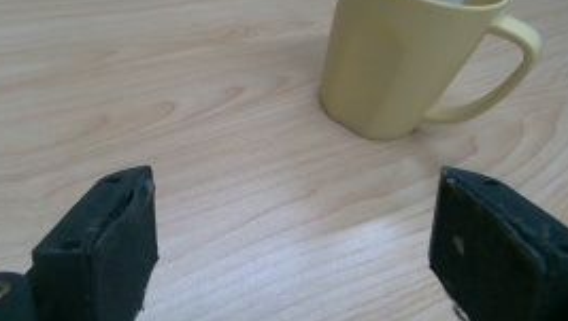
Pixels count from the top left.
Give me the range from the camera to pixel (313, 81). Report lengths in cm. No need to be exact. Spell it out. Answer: thirty-four centimetres
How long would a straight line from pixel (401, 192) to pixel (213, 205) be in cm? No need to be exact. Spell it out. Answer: eleven centimetres
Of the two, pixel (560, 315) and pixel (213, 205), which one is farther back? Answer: pixel (213, 205)
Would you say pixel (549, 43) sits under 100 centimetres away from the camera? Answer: yep
